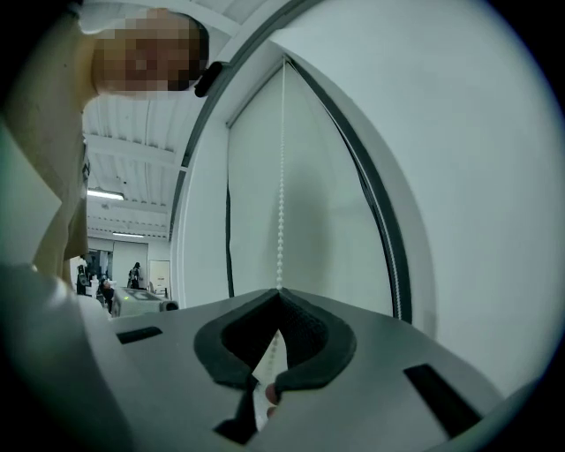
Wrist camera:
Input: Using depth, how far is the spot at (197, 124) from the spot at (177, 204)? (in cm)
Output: Approximately 204.5cm
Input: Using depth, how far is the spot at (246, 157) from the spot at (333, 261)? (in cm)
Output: Approximately 72.7cm
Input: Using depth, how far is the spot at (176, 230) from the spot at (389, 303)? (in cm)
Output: Approximately 366.2cm
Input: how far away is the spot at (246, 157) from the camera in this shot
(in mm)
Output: Approximately 742mm
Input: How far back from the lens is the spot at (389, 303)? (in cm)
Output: Approximately 22.2cm
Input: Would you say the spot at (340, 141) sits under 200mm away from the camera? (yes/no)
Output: No
